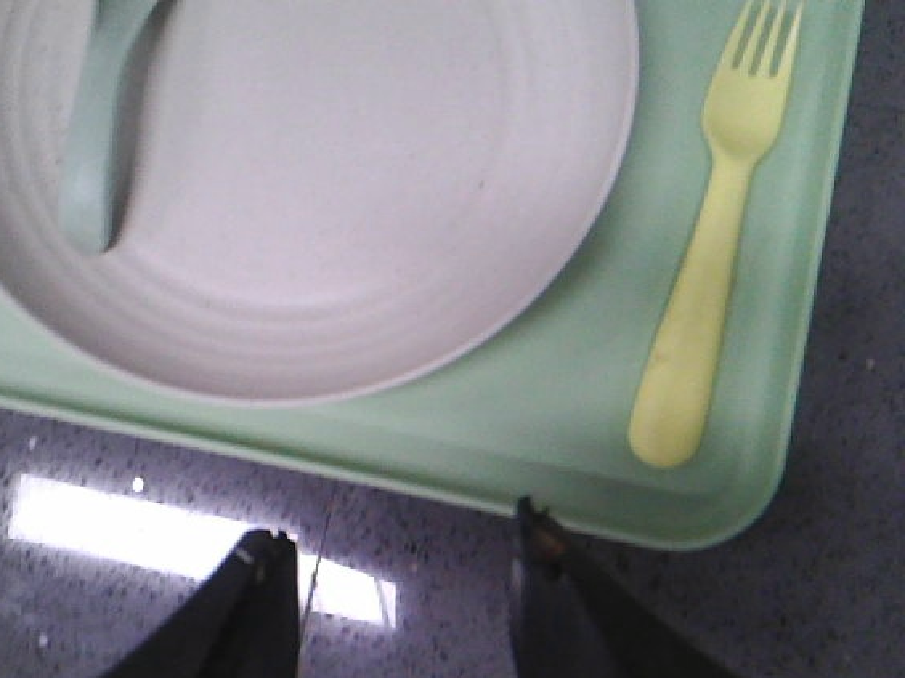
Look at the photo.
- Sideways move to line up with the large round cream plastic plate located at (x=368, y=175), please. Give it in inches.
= 0.4 to the left
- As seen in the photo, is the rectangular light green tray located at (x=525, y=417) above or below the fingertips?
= above
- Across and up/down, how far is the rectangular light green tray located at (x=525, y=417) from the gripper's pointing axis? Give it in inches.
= 1.7 to the right and 1.5 down
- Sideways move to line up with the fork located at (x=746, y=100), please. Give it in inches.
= 4.5 to the right
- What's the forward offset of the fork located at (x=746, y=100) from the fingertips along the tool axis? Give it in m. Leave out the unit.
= 0.181
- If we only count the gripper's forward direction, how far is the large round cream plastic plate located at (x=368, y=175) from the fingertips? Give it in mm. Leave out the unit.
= 178
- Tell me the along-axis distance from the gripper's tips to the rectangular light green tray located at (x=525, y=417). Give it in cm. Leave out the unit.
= 14.2
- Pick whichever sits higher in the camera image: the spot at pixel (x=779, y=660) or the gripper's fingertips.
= the gripper's fingertips
